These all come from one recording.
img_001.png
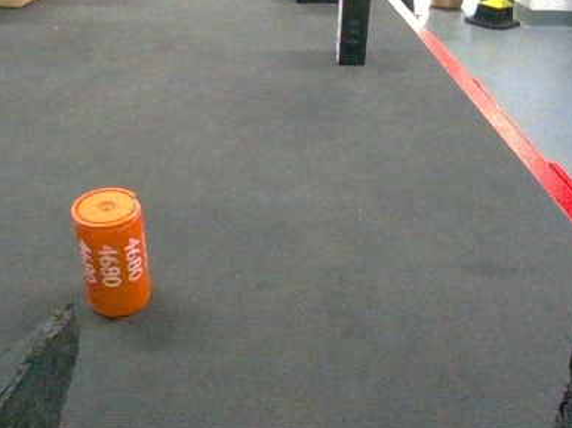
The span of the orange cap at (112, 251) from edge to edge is 1.7 inches.
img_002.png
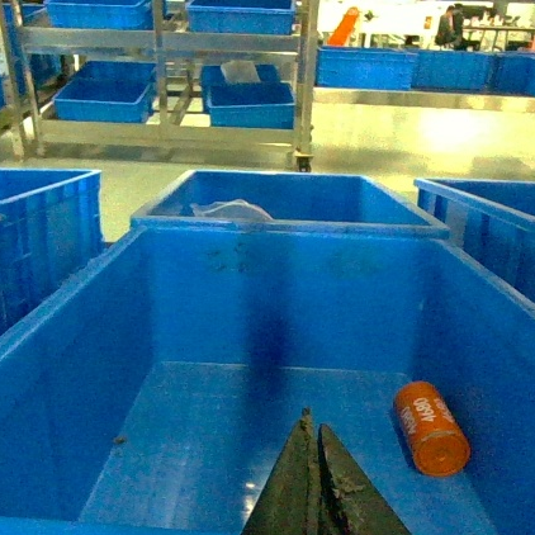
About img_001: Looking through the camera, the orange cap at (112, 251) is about 15.2 inches away.
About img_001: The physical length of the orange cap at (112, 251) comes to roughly 3.5 inches.
